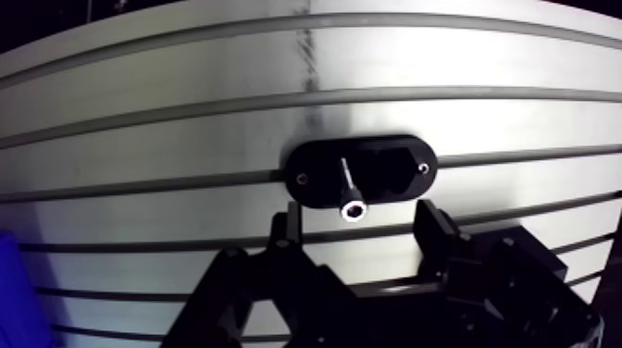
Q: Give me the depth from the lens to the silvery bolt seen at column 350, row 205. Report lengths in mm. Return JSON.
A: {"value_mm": 189}
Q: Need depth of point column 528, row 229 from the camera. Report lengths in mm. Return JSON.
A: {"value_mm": 263}
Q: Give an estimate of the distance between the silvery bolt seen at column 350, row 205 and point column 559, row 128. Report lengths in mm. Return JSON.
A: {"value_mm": 201}
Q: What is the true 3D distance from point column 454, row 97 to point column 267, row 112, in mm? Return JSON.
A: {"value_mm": 131}
